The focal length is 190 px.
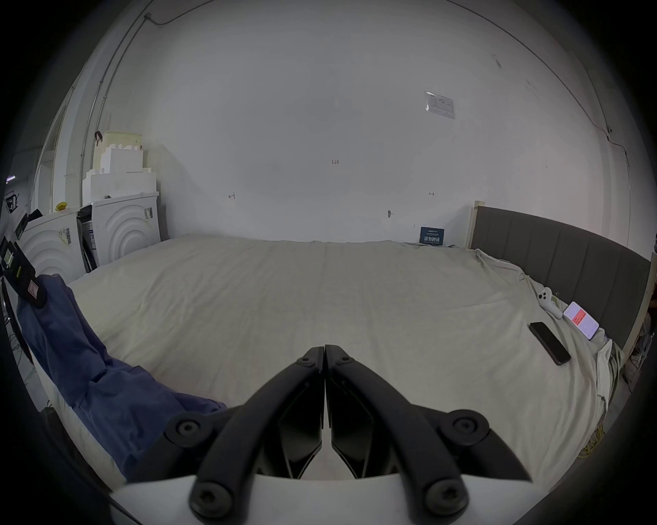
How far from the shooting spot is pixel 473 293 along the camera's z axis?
0.490 meters

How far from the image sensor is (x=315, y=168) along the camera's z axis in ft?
3.355

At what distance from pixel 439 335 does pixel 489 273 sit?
0.521 metres

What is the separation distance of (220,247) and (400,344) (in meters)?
0.866

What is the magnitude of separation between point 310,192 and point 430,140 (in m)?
0.818

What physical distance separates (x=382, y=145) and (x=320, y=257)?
0.765 meters

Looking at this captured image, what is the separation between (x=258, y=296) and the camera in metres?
0.457

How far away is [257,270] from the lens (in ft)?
2.000

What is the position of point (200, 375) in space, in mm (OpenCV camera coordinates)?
(-196, 173, 223)

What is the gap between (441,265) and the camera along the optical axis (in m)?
0.712

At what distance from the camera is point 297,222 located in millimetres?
1124

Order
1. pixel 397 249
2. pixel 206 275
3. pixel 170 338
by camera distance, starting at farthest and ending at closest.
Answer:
pixel 397 249, pixel 206 275, pixel 170 338

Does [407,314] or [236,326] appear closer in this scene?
[236,326]

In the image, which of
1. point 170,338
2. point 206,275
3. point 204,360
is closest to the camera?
point 204,360

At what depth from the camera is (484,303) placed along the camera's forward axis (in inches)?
17.14

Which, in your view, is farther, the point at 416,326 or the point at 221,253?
the point at 221,253

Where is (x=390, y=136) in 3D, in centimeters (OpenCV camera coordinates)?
(35.9, -73.9, 94.8)

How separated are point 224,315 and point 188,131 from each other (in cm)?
138.9

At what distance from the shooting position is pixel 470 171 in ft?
3.220

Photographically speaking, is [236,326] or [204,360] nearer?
[204,360]

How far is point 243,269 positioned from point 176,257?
37.0cm

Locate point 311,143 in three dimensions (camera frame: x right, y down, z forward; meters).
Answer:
(-0.097, -0.686, 0.974)

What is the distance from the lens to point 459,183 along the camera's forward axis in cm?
101.6
